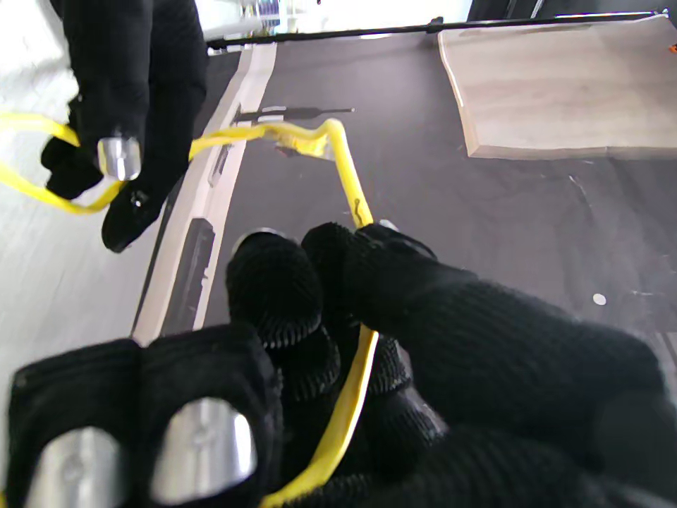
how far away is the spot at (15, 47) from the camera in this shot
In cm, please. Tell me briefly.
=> The spot at (15, 47) sits 32.8 centimetres from the camera.
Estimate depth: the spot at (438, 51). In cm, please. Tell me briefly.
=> The depth of the spot at (438, 51) is 95.0 centimetres.
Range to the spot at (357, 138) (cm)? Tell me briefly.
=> The spot at (357, 138) has a depth from the camera of 77.4 centimetres.
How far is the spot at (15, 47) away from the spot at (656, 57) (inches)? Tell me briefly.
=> The distance of the spot at (15, 47) from the spot at (656, 57) is about 47.4 inches.
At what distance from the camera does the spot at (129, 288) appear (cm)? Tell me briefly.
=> The spot at (129, 288) is at a depth of 52.1 centimetres.
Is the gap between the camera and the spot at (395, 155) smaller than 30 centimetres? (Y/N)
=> N.
